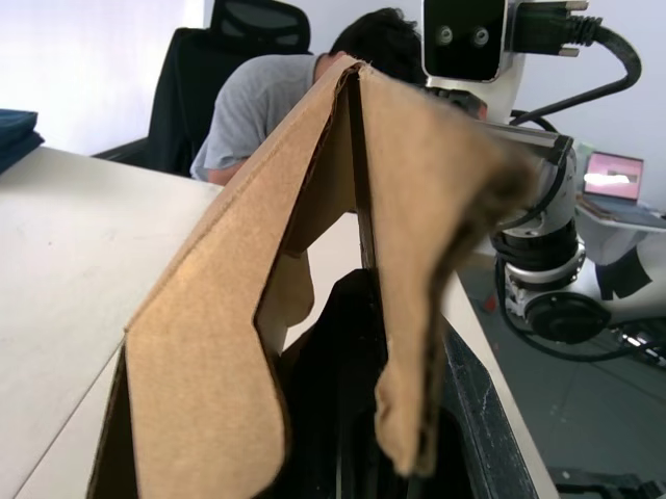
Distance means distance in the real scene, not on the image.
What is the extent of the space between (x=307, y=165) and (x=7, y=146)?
71.1 cm

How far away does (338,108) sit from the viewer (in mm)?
68

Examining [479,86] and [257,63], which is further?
[257,63]

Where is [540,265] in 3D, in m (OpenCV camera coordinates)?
(0.162, 0.014, 0.316)

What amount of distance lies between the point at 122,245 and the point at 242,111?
1.850 ft

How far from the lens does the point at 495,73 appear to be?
0.599 ft

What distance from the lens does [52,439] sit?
28.3 centimetres

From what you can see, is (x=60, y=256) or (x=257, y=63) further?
(x=257, y=63)

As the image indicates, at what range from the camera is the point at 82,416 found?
0.991ft

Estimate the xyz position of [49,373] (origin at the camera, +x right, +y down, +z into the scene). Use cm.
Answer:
(-23.0, 10.2, 32.6)

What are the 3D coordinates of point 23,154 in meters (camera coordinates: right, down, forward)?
(-0.474, -0.144, 0.616)

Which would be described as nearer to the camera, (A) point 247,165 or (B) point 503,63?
(A) point 247,165

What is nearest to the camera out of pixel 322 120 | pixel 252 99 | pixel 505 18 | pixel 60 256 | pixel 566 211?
pixel 322 120

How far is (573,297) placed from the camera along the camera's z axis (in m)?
0.325

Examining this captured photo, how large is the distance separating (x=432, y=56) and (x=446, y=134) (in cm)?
15.6

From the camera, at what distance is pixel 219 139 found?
0.974 metres

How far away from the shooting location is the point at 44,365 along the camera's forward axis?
1.088 ft

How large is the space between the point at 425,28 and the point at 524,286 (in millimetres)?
231

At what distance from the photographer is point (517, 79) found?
20.1 cm

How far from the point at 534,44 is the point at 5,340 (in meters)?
0.439

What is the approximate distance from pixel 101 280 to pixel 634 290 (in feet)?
1.651

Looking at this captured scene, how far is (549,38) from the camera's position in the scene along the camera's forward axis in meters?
0.175

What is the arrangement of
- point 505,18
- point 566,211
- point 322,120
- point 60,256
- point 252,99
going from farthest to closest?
1. point 252,99
2. point 60,256
3. point 566,211
4. point 505,18
5. point 322,120
